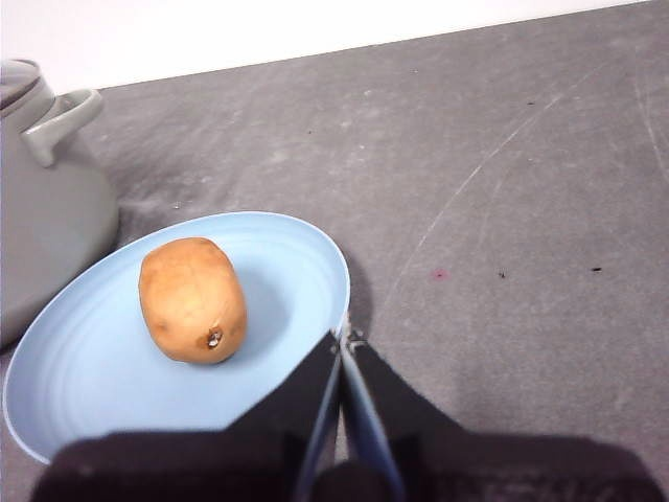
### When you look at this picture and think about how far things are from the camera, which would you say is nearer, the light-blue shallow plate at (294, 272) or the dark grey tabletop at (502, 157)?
The light-blue shallow plate.

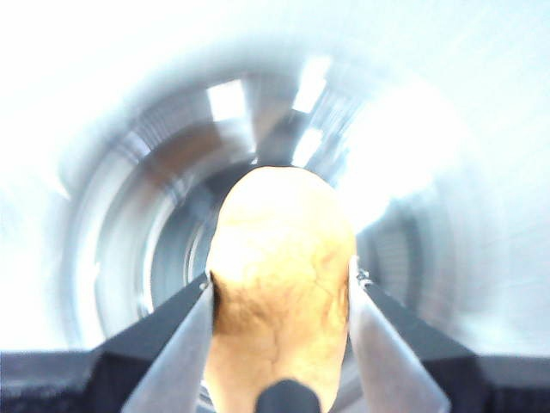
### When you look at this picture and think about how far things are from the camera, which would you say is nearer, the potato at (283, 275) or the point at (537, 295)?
The potato at (283, 275).

